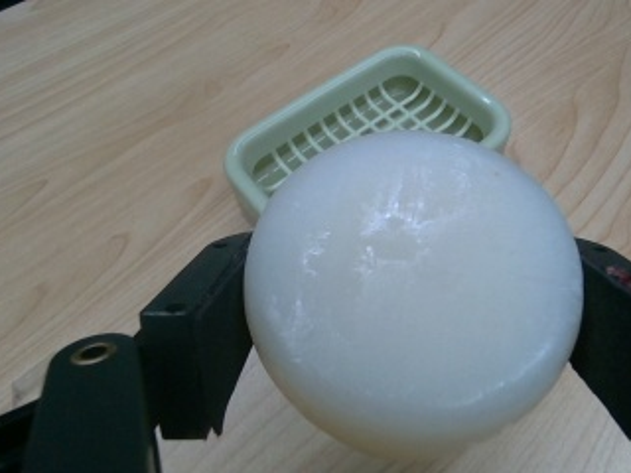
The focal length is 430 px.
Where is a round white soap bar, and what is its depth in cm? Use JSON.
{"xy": [415, 269], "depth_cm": 6.4}
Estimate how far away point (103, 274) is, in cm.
20.3
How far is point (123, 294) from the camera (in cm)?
19.8
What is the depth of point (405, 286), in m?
0.06
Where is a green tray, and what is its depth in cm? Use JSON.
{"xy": [399, 93], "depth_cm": 22.7}
